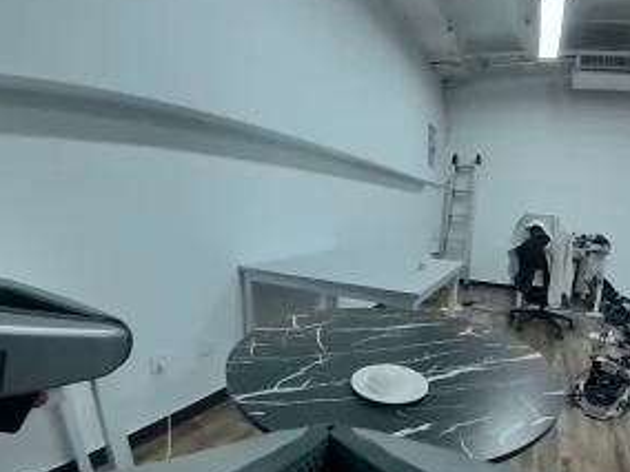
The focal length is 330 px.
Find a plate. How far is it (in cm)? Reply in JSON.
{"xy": [393, 386], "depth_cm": 64.5}
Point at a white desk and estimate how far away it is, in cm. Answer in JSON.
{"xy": [333, 280], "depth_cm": 150.3}
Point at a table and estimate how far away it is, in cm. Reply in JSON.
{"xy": [291, 360], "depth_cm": 76.5}
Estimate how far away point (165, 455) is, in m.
1.221
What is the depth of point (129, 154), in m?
1.190
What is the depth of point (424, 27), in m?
3.201
